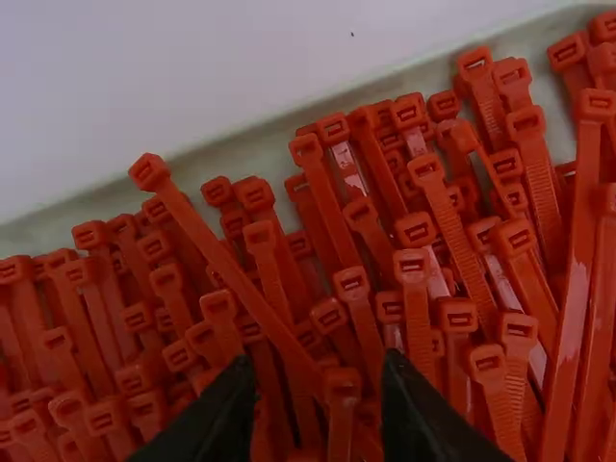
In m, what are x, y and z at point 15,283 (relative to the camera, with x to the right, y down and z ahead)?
(-0.100, 0.016, 0.124)

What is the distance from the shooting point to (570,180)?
0.362 feet

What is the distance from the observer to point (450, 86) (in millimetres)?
120

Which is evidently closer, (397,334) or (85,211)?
(397,334)

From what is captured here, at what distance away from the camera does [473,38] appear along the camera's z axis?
0.384 ft

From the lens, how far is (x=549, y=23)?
0.12 metres

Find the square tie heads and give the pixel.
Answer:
(346, 283)

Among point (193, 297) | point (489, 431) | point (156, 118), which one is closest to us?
point (489, 431)

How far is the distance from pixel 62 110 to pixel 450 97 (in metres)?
0.14

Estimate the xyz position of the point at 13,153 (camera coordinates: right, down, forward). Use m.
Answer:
(-0.114, -0.031, 0.140)

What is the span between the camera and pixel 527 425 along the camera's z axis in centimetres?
9.8

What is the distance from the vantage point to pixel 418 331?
0.10 meters

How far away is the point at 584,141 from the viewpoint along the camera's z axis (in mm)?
104

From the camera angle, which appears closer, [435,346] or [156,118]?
[435,346]

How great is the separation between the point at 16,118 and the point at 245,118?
89 millimetres

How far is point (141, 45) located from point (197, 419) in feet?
0.45

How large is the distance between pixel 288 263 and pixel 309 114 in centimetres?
4.9

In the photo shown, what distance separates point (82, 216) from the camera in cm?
12.6
